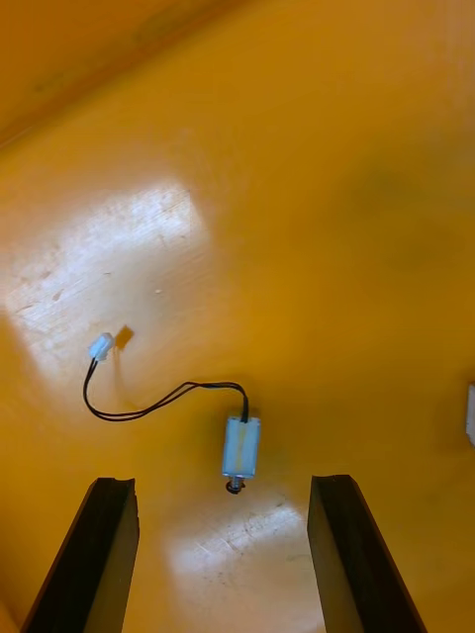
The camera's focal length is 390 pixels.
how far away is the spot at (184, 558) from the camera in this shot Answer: 0.147 m
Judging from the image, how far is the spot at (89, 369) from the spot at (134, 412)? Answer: 0.022 m
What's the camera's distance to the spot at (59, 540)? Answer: 0.149 m
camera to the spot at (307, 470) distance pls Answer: 0.138 m
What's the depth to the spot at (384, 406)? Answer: 0.133 m
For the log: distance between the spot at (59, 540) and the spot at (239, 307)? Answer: 0.115 m
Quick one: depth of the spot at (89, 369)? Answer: 0.131 m
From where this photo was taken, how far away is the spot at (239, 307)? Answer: 0.131 m
